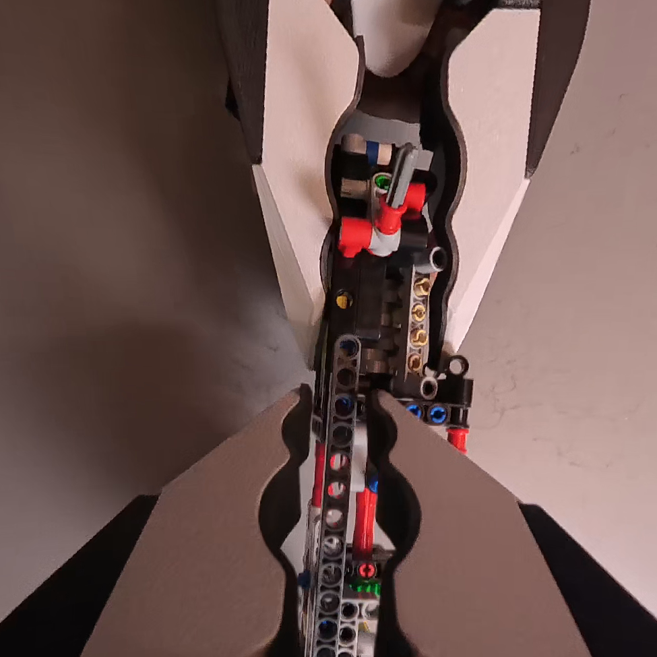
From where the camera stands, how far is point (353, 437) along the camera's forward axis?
0.148m

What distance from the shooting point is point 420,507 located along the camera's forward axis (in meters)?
0.088

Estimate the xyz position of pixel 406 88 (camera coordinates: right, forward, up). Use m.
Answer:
(0.027, 0.209, 0.079)

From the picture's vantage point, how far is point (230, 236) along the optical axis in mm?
264

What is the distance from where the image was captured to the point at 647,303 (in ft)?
0.911

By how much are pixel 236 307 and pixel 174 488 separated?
6.72 inches

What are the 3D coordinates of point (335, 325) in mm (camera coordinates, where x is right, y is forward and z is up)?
(2, 167, -1)

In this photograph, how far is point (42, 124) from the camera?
262 millimetres

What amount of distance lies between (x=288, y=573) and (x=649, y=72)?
309 mm

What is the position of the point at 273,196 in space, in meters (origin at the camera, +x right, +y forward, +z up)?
(-0.015, 0.169, 0.035)

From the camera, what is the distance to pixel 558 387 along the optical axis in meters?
0.269

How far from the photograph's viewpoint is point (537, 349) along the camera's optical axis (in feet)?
0.888

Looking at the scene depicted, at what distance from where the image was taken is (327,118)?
0.547 feet

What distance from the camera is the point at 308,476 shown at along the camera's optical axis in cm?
24.4
